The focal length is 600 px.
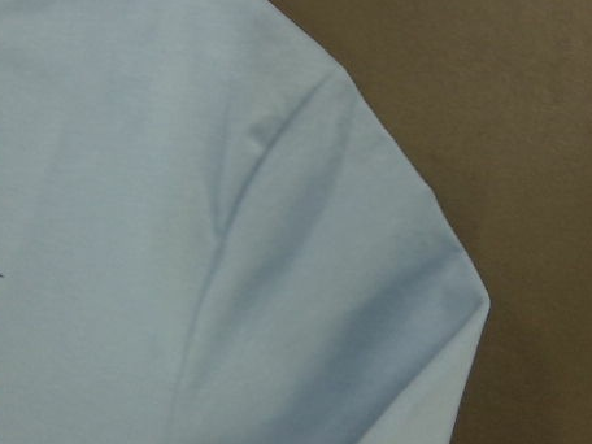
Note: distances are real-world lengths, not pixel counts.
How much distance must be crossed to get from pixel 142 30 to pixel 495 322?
0.593 feet

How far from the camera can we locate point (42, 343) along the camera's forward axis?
23.5 centimetres

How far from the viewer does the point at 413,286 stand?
7.91 inches

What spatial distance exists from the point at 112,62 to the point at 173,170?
0.055 m

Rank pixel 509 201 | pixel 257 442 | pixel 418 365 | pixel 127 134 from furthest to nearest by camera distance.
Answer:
1. pixel 127 134
2. pixel 509 201
3. pixel 257 442
4. pixel 418 365

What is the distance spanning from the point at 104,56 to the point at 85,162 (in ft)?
0.151

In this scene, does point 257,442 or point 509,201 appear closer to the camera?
point 257,442

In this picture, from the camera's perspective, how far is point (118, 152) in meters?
0.242

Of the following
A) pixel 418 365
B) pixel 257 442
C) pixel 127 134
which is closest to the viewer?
pixel 418 365

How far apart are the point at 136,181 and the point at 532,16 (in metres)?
0.166

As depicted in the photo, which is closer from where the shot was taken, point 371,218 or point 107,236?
point 371,218

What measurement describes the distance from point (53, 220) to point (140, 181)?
0.130 ft

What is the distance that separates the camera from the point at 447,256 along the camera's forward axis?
20.6 centimetres

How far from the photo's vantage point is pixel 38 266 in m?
0.239

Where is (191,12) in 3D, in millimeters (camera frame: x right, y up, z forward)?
(-43, 87, 246)

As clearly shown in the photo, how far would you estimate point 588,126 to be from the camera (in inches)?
8.70

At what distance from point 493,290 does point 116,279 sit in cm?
14.3

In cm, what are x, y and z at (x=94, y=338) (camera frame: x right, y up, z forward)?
(-7.9, -4.5, 23.3)

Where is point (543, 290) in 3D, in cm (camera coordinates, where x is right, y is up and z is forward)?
(8.7, -2.4, 21.6)

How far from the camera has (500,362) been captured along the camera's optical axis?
0.215 metres

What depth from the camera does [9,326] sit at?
237 millimetres

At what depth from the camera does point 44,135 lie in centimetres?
24.7

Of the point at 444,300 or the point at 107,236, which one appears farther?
the point at 107,236
